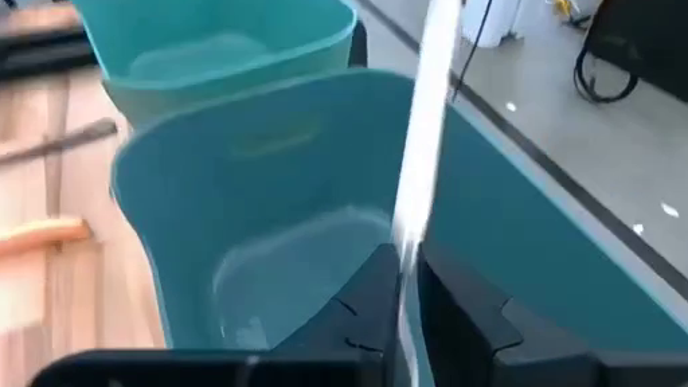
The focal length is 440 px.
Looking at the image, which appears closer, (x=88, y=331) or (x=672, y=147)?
(x=88, y=331)

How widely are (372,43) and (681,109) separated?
1.49m

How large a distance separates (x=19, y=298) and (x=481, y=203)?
30.9 centimetres

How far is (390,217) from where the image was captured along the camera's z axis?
337 millimetres

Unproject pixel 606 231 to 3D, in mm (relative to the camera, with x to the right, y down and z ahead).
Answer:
(884, 129, 1407)

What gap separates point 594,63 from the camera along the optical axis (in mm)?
2044

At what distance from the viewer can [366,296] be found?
74 millimetres

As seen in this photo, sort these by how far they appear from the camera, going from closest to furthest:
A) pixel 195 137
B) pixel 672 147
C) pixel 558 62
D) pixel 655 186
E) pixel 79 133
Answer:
pixel 195 137 → pixel 79 133 → pixel 655 186 → pixel 672 147 → pixel 558 62

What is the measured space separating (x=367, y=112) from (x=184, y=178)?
0.402ft

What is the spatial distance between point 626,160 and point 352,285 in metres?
1.92

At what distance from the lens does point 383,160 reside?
0.31 metres

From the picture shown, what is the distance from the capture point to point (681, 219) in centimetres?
143.7

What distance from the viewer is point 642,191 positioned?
1.53 metres

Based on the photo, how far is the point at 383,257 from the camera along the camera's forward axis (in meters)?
0.09

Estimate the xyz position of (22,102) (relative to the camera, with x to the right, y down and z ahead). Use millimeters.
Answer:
(-323, -92, 453)

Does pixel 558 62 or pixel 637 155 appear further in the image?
pixel 558 62

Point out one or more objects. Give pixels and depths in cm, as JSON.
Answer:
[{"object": "all-silver fork", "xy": [426, 140], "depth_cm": 11.7}]

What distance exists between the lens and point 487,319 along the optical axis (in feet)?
0.22
